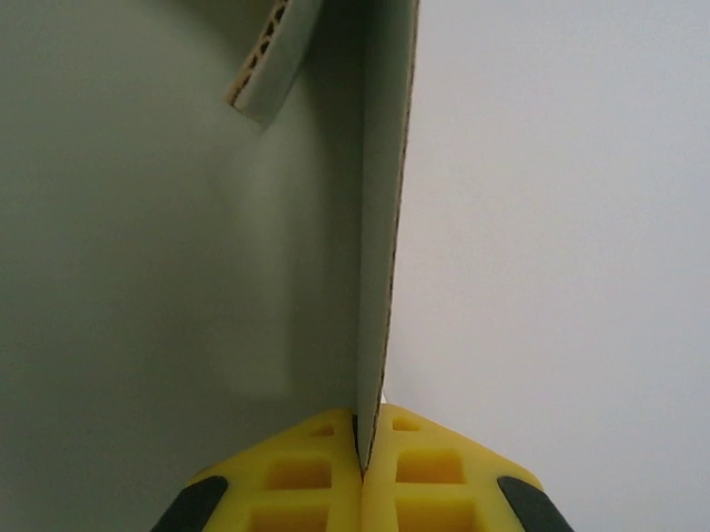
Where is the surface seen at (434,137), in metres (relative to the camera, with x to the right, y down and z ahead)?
(0.057, -0.095, 0.321)

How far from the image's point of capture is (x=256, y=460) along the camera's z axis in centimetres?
6.9

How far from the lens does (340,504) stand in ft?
0.19

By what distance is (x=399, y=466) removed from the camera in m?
0.07

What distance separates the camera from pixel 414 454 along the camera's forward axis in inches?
2.82

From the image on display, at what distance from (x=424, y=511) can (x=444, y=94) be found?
302 millimetres

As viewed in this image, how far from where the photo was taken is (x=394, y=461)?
69mm

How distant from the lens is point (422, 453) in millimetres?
72

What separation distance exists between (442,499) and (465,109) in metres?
0.29

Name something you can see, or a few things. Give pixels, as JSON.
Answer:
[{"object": "broad panel", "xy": [166, 244]}]

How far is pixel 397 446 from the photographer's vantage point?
0.239 feet

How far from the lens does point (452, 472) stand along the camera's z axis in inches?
2.73

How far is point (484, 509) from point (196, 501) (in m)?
0.04

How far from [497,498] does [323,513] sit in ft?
0.08

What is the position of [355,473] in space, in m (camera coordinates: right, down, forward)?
(0.000, 0.032, 0.066)
